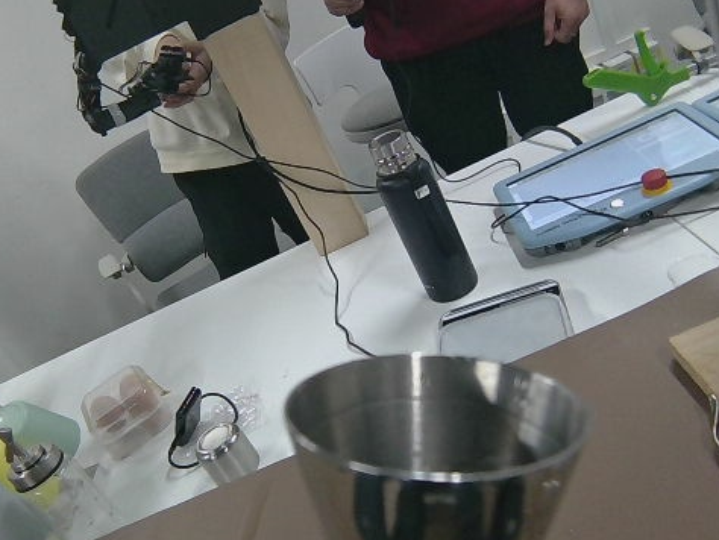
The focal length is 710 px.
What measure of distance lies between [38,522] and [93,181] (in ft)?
5.24

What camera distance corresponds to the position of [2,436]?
671 mm

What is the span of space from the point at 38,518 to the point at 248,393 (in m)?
0.29

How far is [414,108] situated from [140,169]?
107.3cm

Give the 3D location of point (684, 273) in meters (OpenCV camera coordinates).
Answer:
(0.346, 0.004, 0.748)

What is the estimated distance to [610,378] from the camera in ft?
1.73

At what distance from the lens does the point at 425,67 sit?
4.591 ft

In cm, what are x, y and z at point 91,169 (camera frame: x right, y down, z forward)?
(-81.3, -30.7, 214.8)

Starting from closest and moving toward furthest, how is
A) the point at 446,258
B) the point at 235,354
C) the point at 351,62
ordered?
the point at 446,258 < the point at 235,354 < the point at 351,62

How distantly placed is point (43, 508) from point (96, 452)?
0.29 metres

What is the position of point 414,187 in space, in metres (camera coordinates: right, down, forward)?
(0.065, -0.097, 0.828)

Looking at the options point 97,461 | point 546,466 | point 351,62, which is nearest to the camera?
point 546,466

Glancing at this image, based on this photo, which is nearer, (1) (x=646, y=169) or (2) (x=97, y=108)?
(1) (x=646, y=169)

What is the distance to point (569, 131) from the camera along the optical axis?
3.791 ft

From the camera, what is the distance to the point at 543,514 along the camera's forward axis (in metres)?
0.21

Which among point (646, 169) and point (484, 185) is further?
point (484, 185)

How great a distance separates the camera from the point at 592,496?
1.481 feet

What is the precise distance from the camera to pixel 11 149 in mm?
2321

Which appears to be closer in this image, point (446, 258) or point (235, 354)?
point (446, 258)

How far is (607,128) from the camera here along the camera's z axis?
1.12 m

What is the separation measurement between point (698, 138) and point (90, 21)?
2.787ft

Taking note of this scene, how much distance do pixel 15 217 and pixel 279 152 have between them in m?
1.67

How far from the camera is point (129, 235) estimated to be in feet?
7.34
